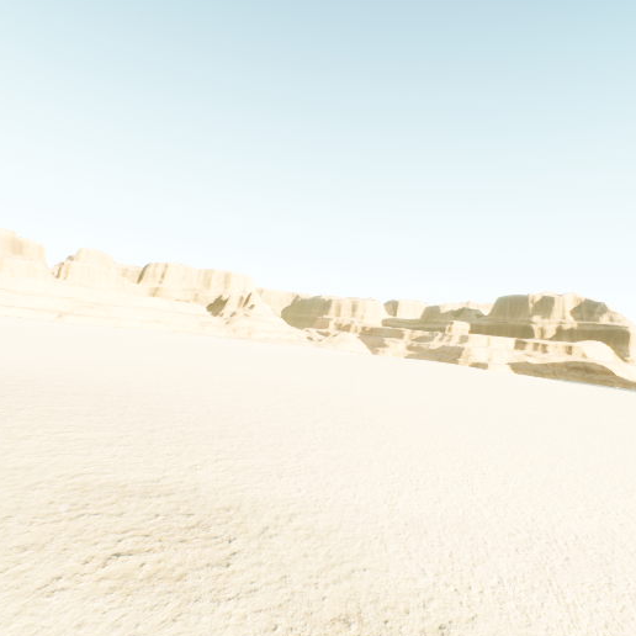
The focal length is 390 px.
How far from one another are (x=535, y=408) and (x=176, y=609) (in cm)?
3526

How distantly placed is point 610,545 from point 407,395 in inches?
897

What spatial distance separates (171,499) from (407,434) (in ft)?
39.8

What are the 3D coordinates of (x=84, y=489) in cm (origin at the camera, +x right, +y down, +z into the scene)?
(-520, 385, 832)

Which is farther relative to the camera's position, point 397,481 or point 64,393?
point 64,393

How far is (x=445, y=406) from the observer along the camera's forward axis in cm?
2873

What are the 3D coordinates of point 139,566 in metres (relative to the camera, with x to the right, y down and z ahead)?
(-2.88, 4.03, 6.06)

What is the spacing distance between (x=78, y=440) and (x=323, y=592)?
898 centimetres

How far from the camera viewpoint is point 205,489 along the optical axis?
923 centimetres

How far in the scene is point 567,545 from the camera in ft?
30.0

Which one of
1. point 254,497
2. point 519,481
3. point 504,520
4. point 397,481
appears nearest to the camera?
point 254,497

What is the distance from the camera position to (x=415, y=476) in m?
12.4

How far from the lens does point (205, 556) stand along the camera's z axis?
21.6ft

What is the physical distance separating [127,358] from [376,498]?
29.2 metres

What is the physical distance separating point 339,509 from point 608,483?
440 inches

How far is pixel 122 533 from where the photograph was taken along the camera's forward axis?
6.90 meters

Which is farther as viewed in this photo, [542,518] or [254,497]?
[542,518]

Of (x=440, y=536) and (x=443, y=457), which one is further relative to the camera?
(x=443, y=457)

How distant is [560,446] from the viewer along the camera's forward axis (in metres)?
19.9

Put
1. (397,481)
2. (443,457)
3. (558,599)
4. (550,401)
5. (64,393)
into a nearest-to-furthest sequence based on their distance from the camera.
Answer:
(558,599) < (397,481) < (443,457) < (64,393) < (550,401)

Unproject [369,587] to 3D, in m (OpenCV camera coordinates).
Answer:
(0.83, 4.48, 6.48)

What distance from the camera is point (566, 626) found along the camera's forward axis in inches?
248

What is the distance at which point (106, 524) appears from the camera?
710 centimetres
